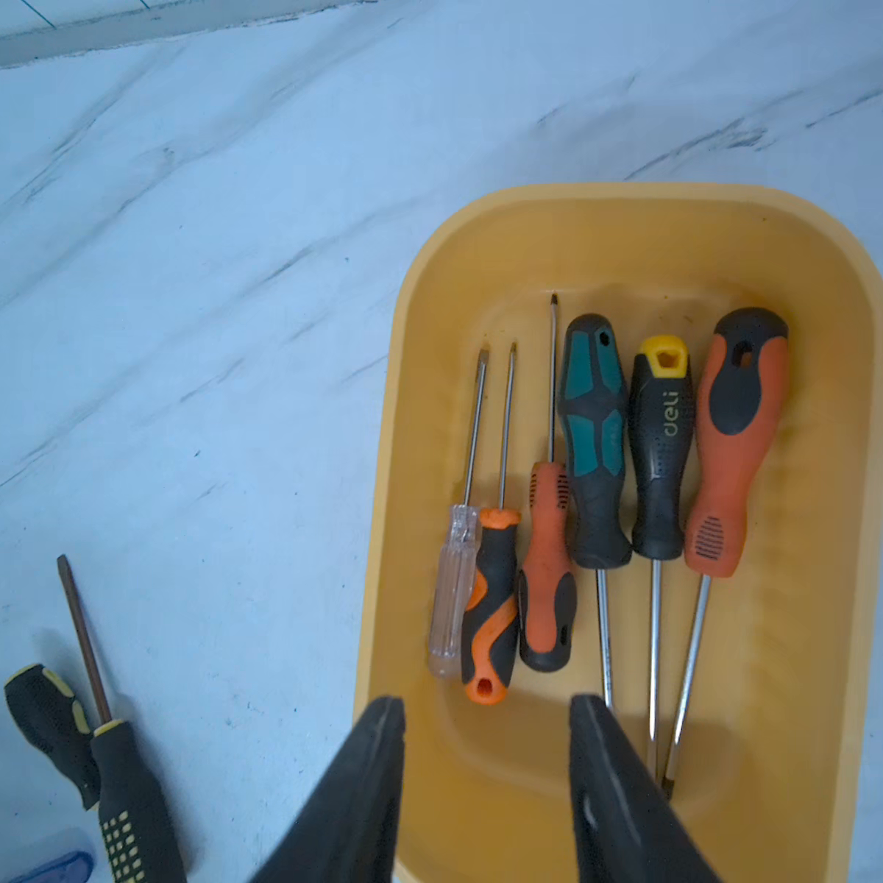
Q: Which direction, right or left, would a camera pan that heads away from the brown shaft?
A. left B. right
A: B. right
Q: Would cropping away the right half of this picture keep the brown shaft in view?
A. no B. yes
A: B. yes
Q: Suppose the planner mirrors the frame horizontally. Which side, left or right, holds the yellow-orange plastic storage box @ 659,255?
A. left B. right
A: A. left
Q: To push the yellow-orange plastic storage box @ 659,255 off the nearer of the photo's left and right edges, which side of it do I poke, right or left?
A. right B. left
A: B. left
